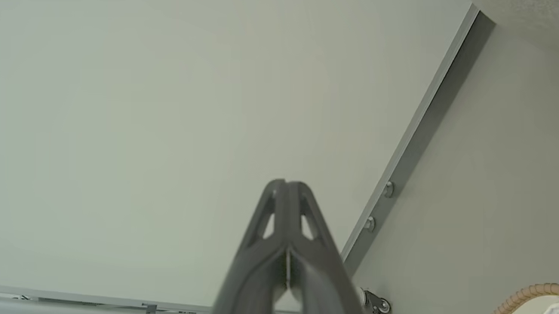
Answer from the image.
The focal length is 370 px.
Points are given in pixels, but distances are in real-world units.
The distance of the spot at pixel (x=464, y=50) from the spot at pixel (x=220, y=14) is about 48 centimetres.
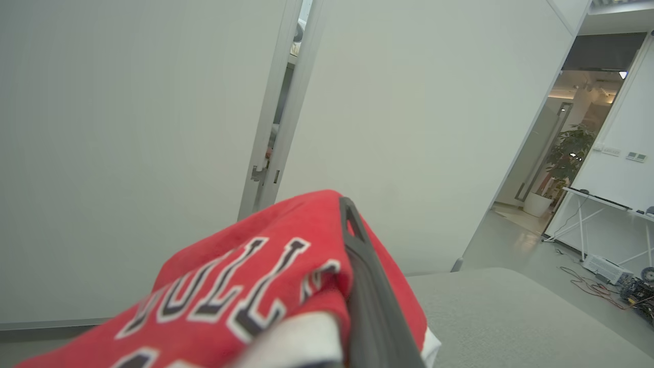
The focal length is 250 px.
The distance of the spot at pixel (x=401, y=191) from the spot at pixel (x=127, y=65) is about 73 centimetres.
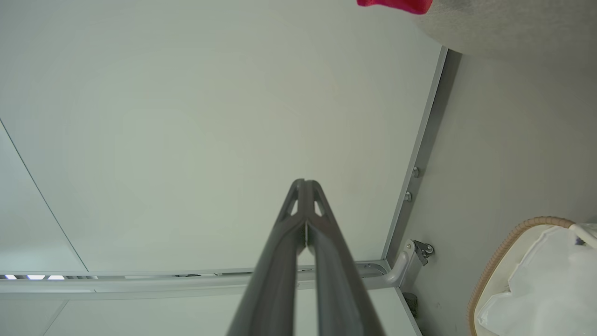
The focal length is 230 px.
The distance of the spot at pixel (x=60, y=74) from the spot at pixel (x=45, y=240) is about 56 centimetres.
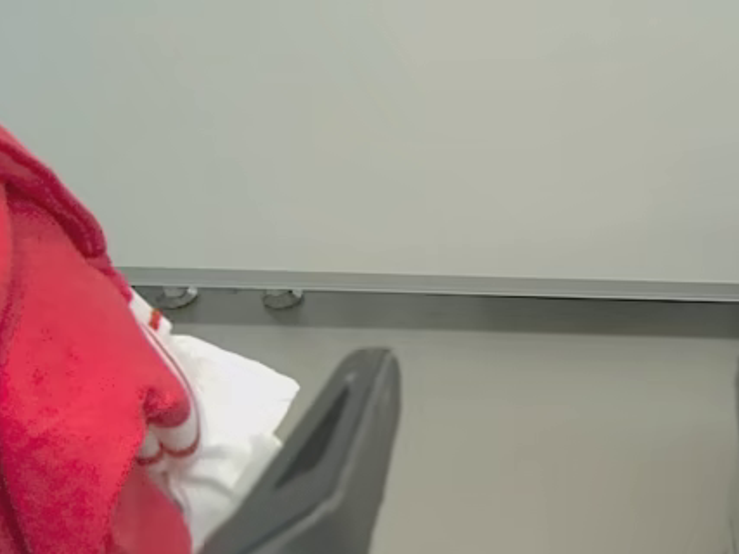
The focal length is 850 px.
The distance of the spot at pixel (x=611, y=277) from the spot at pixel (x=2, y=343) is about 61 centimetres.
